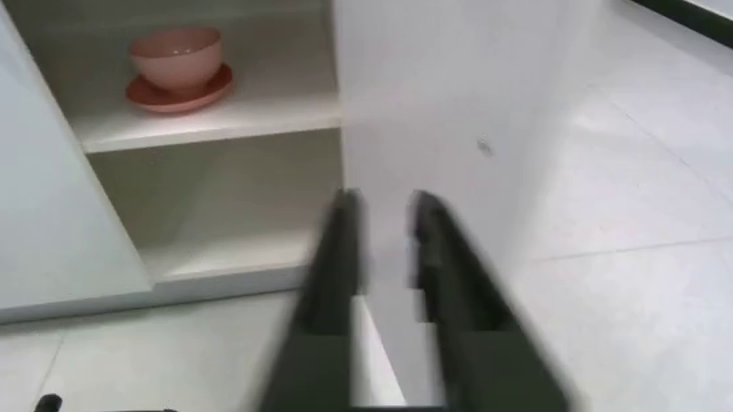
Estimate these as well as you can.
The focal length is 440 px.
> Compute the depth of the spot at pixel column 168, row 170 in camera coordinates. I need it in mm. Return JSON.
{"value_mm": 944}
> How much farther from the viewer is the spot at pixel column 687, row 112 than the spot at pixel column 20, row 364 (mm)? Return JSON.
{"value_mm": 493}
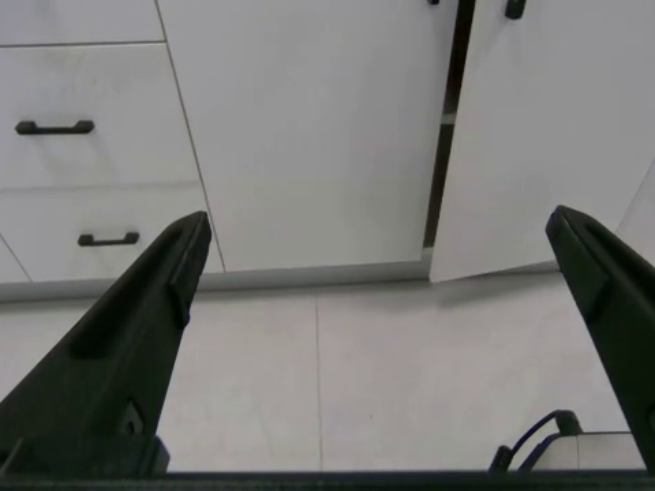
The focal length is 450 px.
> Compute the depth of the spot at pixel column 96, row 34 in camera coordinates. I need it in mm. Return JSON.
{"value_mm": 594}
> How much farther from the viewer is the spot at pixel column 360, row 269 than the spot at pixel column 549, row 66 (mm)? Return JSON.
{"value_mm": 311}
